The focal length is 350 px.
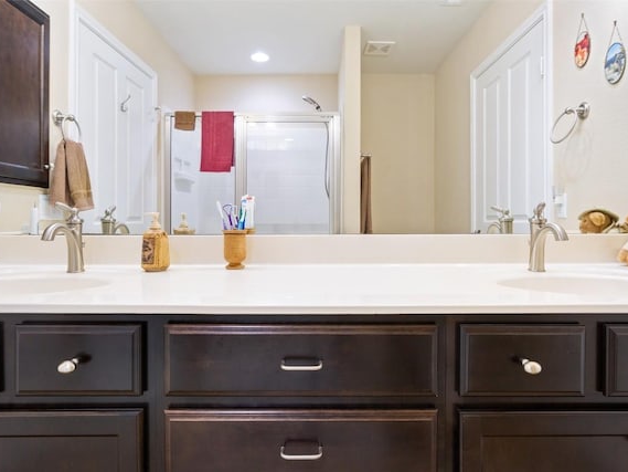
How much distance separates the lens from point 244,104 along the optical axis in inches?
48.5

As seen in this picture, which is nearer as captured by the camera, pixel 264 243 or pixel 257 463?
pixel 257 463

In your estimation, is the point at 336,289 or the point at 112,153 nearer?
the point at 336,289

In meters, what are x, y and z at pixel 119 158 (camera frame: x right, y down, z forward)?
(-0.69, -0.27, 1.23)

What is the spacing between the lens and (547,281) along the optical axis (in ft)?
3.67

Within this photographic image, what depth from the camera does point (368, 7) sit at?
1.26 meters

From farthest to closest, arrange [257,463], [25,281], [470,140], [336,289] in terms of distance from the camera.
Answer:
[470,140] > [25,281] > [336,289] > [257,463]

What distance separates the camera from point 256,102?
48.5 inches

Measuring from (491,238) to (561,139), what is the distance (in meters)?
0.43

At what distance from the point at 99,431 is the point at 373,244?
932 millimetres

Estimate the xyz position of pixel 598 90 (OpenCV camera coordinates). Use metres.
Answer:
(1.02, -0.52, 1.31)

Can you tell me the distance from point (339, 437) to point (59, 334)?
0.57 meters

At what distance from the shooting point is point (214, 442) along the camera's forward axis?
0.68 metres

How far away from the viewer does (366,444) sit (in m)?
0.68

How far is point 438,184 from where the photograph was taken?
128 cm

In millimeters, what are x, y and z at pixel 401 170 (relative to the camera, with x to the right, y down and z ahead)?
(309, -231, 1270)

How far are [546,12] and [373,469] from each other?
1.54 metres

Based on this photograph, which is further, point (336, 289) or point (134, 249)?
point (134, 249)

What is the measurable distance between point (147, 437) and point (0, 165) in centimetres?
111

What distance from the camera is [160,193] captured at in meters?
1.23

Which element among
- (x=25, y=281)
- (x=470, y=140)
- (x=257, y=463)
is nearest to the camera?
(x=257, y=463)

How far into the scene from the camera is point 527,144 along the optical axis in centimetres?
130

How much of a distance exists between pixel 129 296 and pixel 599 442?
985 millimetres
